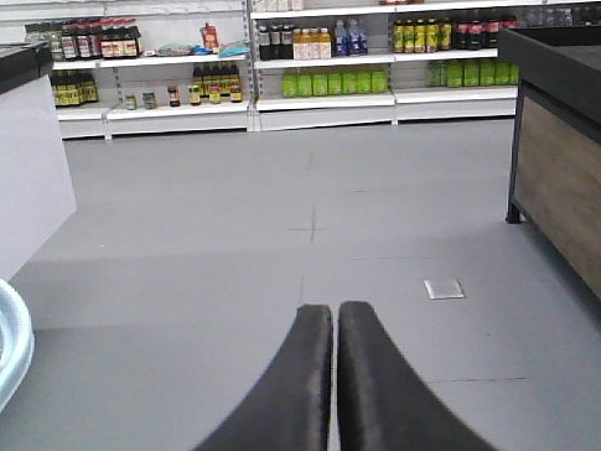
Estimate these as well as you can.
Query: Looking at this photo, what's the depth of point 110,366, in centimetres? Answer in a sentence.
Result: The camera sees point 110,366 at a depth of 174.0 centimetres.
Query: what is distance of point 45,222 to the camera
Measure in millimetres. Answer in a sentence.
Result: Relative to the camera, point 45,222 sits at a depth of 1738 millimetres.
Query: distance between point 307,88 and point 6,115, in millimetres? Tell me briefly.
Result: Straight-line distance, point 307,88 to point 6,115: 2616 millimetres.
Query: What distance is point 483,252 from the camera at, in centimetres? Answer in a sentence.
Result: The range from the camera to point 483,252 is 220.3 centimetres.
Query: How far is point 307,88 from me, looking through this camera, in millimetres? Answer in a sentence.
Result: Along the camera's viewing axis, point 307,88 is 3957 millimetres out.
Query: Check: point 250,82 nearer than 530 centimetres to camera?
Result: Yep.
